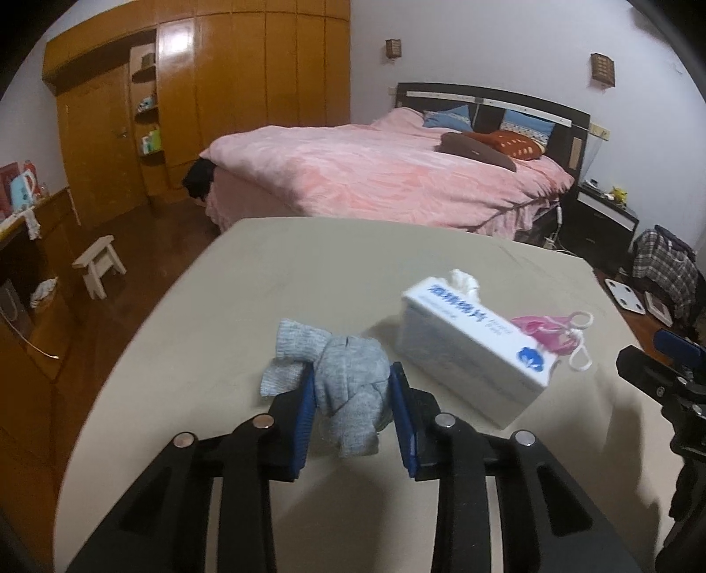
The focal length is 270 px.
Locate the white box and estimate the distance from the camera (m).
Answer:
(475,348), 0.137 m

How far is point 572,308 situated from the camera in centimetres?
23.3

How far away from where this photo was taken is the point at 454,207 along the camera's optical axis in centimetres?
58.5

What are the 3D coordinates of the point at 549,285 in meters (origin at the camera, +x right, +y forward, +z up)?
(0.239, 0.266, 0.018)

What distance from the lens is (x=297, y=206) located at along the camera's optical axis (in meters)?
0.512

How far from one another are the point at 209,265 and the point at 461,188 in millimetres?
601

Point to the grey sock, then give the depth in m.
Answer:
[349,388], 0.103 m

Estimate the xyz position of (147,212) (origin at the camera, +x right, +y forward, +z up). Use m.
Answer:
(-2.105, 2.065, 0.897)

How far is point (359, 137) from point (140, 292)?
137.2 cm

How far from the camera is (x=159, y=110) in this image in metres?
1.542

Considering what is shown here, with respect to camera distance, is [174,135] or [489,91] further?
[174,135]

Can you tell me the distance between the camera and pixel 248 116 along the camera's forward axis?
2178mm

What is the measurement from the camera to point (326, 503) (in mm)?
115

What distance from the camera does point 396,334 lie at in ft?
0.695

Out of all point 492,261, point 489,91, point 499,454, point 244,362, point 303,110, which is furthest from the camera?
point 303,110

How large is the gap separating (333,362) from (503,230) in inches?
36.18

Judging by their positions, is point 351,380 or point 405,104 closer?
point 351,380

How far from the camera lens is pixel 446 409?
6.27 inches

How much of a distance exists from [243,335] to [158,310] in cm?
11.9
